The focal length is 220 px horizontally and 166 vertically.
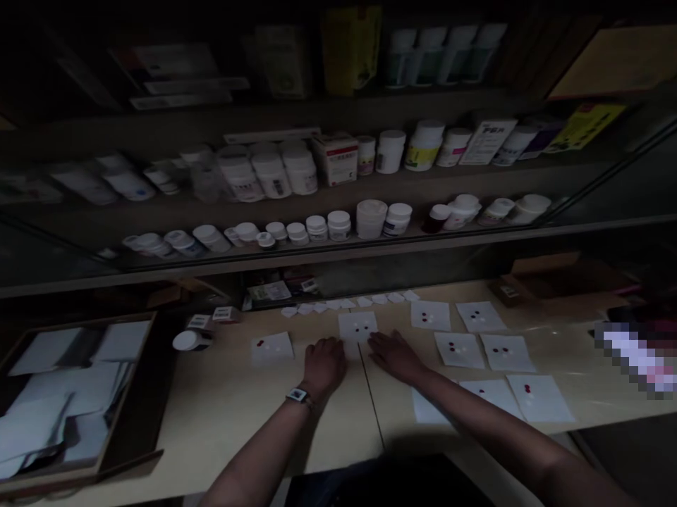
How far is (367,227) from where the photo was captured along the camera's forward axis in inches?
15.22

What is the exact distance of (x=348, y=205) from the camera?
0.37 m

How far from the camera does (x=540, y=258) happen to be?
554mm

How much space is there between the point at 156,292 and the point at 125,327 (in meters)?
0.14

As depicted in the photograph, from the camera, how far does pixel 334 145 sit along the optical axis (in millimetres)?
280

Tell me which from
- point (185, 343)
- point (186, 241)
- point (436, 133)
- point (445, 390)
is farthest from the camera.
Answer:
point (185, 343)

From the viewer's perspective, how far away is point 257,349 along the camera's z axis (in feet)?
1.87

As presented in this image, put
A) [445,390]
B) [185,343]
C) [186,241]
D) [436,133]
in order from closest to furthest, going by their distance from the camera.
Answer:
[436,133]
[186,241]
[445,390]
[185,343]

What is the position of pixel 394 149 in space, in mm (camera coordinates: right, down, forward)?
(81, -201, 320)

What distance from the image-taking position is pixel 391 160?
1.098 ft

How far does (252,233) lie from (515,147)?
0.44m

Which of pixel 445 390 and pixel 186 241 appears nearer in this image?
pixel 186 241

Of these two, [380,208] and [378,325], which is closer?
[380,208]

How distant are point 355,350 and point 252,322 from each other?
28.8cm

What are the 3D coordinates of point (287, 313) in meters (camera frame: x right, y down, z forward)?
(-0.144, 0.223, 0.632)

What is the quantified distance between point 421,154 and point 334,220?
7.18 inches

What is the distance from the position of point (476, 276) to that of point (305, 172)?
62.4 cm

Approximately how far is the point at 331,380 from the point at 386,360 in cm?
13.5

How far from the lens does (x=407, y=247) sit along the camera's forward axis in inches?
16.26

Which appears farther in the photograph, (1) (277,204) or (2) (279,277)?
(2) (279,277)

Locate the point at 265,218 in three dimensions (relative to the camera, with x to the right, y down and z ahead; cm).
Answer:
(-12.3, -7.9, 37.5)

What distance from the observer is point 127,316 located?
0.52 metres

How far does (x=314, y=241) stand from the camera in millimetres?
411
